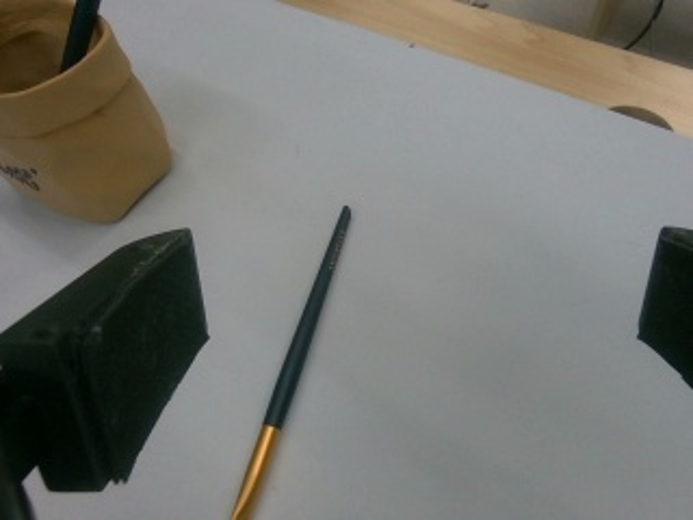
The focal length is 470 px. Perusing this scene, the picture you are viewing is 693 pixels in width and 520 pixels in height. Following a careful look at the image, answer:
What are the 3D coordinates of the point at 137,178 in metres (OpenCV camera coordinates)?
(-0.101, -0.040, 0.239)

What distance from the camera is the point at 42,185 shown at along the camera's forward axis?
22.1 centimetres

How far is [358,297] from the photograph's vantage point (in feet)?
0.692

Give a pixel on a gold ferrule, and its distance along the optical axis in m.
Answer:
(260, 464), 0.169 m

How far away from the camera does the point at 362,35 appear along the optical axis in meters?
0.323

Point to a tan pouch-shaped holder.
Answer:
[66,131]

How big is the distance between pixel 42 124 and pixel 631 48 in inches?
66.29

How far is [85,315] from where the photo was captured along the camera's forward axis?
0.066 metres

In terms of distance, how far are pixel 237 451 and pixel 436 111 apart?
0.684 ft

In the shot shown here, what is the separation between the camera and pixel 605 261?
8.28 inches

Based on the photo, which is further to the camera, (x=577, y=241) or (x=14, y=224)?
(x=14, y=224)

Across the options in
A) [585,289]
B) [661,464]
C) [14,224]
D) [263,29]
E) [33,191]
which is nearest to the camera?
[661,464]

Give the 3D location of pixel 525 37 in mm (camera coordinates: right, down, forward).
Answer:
(136, -169, 345)

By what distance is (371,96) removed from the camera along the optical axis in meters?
0.287

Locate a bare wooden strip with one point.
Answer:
(633,87)

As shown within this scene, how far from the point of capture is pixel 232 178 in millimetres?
257

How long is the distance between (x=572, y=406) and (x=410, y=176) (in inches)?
5.36

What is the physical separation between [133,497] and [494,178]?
0.212 meters

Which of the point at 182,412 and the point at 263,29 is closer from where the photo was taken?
the point at 182,412

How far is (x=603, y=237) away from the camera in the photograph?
0.714 feet
